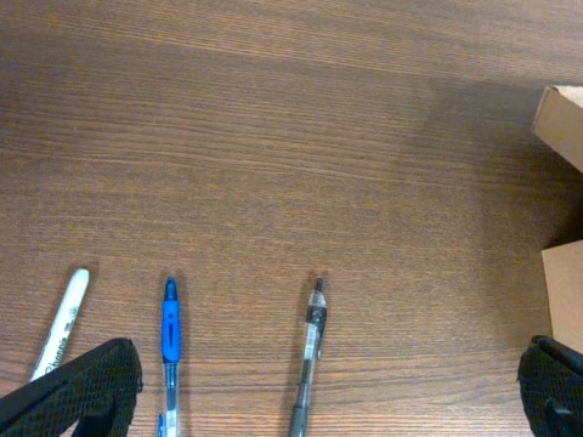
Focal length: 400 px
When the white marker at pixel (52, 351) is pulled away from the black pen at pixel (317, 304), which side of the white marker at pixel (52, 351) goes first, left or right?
left
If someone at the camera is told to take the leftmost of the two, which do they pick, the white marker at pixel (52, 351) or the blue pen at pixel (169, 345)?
the white marker
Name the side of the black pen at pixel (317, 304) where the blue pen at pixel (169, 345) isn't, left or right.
right
